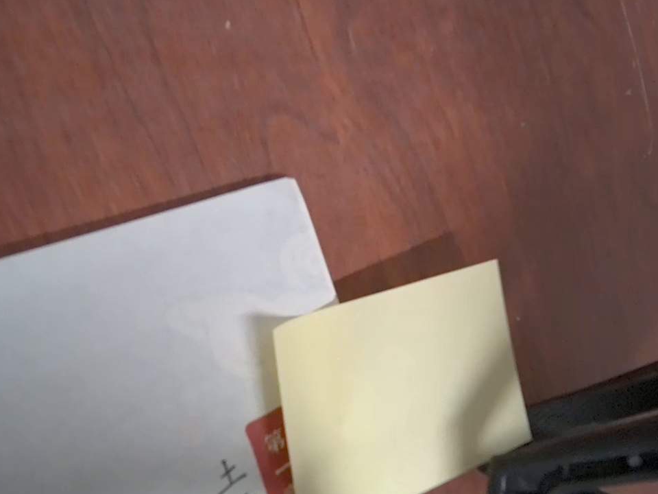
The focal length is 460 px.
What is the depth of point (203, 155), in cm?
10.2
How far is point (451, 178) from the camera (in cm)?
14.5
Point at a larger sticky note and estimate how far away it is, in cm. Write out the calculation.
Position in the image: (402, 398)
Edge pixels: (368, 296), (424, 491)
Apparent size = sqrt((424 - 368)^2 + (491 - 296)^2) = 203 px
Actual size ≈ 5.2 cm
Depth = focal length * actual size / apparent size = 460 * 5.2 / 203 = 11.8 cm
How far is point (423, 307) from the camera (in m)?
0.129
